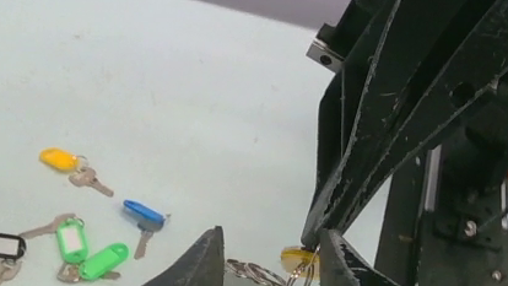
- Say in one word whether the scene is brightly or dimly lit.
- Brightly
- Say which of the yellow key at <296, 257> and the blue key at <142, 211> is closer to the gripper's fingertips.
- The yellow key is the nearer one.
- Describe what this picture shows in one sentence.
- A black robotic gripper is over a pale surface where several keys with yellow, blue, green and black tags are scattered.
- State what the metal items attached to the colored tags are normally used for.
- Keys are normally used for opening and closing locks.
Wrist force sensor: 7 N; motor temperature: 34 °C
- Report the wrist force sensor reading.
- It reads 7 N.
